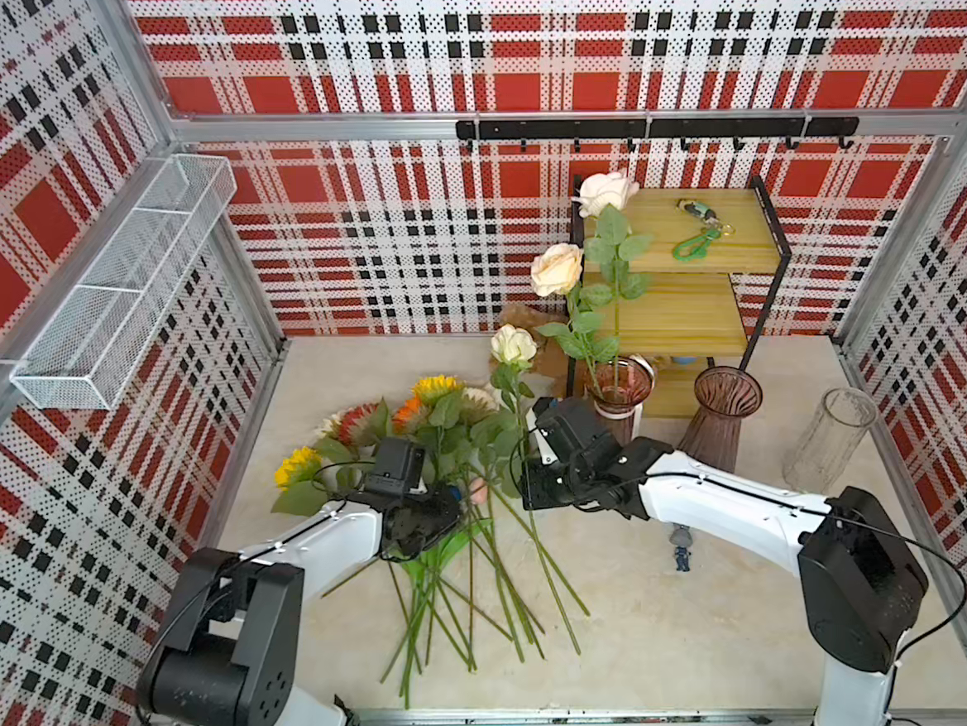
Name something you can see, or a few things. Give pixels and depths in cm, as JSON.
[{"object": "red gerbera flower", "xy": [356, 426], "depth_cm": 98.8}, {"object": "cream gerbera flower", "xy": [330, 425], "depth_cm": 103.1}, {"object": "green lanyard keychain", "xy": [692, 248], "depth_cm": 87.4}, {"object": "clear glass vase", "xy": [842, 420], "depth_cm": 86.7}, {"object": "black hook rail", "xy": [736, 130], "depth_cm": 91.3}, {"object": "small grey figurine keychain", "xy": [682, 537], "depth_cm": 94.8}]
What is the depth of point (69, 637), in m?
0.735
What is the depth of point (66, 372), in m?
0.680
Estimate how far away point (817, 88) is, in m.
0.898
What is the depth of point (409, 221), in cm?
108.4
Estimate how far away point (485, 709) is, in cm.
80.5
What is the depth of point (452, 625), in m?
0.875
